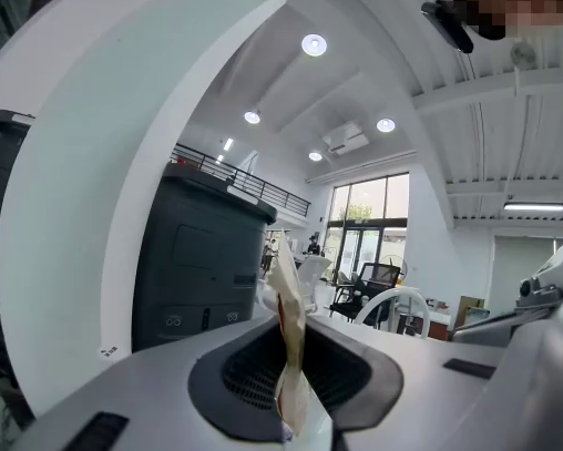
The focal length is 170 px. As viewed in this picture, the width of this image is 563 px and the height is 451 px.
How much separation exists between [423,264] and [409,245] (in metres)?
0.650

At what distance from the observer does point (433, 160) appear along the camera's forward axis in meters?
1.544

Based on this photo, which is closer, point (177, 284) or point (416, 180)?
point (177, 284)

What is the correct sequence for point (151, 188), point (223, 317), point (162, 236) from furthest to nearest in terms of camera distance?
1. point (223, 317)
2. point (162, 236)
3. point (151, 188)

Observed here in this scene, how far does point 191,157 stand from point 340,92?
194.09 inches

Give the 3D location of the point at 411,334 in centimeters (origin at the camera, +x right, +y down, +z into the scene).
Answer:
(84.5, 70.7, 78.5)

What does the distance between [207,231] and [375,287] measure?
1.792 meters

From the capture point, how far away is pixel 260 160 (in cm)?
601.2

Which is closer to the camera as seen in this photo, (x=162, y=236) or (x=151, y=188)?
(x=151, y=188)

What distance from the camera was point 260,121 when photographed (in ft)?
18.444

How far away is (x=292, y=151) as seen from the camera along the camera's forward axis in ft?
21.245

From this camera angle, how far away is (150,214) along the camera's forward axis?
40.6cm

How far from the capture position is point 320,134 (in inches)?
216.84

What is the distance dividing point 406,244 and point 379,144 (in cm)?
343.8

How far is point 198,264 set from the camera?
1.633ft

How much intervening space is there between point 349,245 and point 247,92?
618.9 centimetres

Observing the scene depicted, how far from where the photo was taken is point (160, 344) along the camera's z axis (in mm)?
389

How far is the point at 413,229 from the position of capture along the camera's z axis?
3849 mm

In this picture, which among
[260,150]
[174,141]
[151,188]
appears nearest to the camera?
[151,188]

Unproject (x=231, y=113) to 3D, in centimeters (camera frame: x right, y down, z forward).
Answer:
(-174.1, -381.5, 505.4)

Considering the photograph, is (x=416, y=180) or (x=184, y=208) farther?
(x=416, y=180)

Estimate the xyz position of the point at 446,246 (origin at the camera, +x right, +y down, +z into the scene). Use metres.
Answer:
(4.096, 0.483, 3.077)

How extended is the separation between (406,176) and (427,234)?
2105 millimetres
